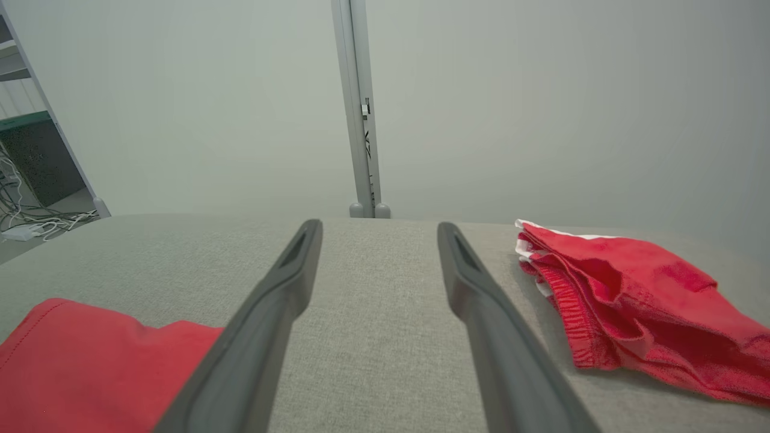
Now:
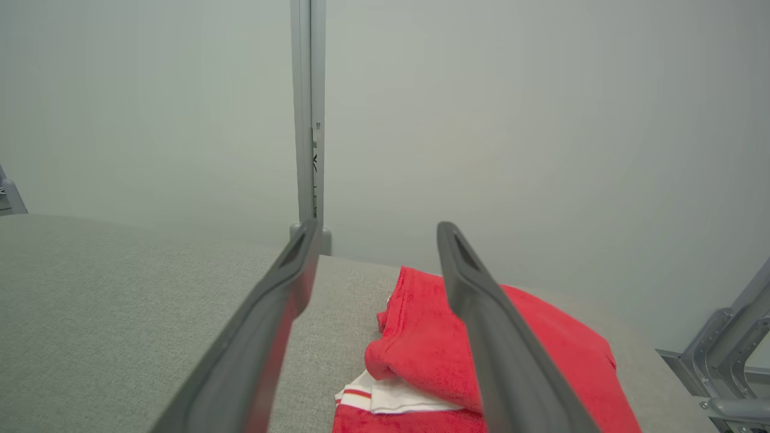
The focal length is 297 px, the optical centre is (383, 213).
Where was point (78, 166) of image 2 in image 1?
[156, 177]
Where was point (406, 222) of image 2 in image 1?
[465, 187]
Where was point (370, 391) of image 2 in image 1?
hidden
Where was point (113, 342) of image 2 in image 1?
[220, 295]
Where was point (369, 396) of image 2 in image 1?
hidden
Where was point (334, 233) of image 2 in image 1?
[392, 208]
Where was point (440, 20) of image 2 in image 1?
out of view
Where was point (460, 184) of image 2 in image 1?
[519, 138]
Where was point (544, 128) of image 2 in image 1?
[608, 61]
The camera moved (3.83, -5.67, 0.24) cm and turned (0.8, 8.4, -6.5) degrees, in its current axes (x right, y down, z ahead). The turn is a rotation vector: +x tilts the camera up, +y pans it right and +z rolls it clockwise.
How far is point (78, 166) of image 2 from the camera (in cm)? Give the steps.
In image 1: (156, 177)
Lens distortion: too large to triangulate
Estimated depth ≈ 81.2 cm
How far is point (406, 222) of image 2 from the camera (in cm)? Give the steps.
In image 1: (465, 187)
Lens distortion: small
With the camera's turn undone = (465, 187) rotated by (-0.8, -8.4, 6.5) degrees = (422, 199)
Parallax in y = 199 - 222 = -23 px
Pixels from centre = 199 - 213 = -14 px
Depth = (focal length * move down - pixels from centre * move ahead) / parallax = (297 * (-5.67) - (-14) * 0.24) / (-23) = (-1683.99 - (-3.36)) / (-23) = -1680.63 / (-23) = 73.1 cm
